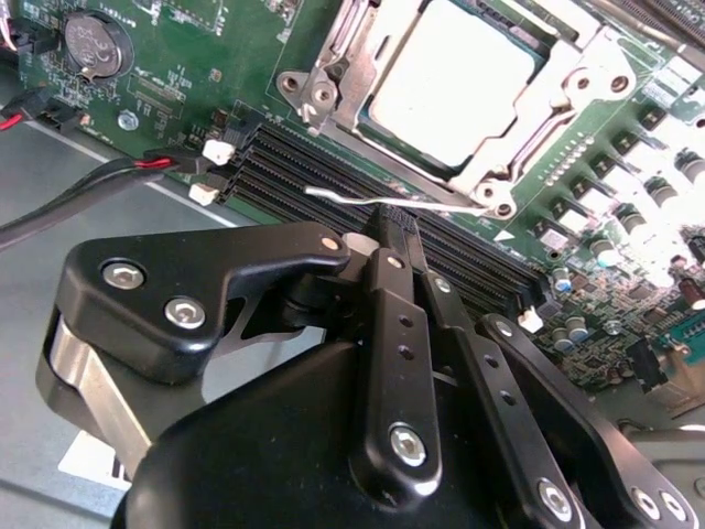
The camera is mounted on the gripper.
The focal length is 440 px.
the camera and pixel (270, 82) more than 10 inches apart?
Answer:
nope
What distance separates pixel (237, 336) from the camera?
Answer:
It's about 4.1 inches away.
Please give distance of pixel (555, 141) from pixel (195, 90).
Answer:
Around 5.2 inches.
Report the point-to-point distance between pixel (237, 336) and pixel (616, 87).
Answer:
The distance is about 5.5 inches.
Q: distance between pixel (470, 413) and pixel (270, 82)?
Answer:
About 5.1 inches, straight-line.
